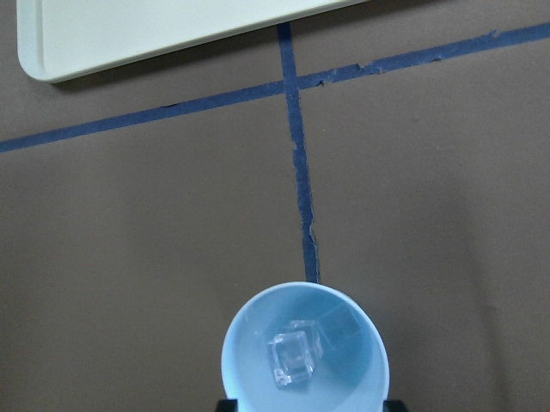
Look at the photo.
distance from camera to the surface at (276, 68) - 29cm
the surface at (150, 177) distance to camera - 30cm
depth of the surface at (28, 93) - 34cm
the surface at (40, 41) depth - 34cm
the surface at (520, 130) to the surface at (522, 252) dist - 7cm
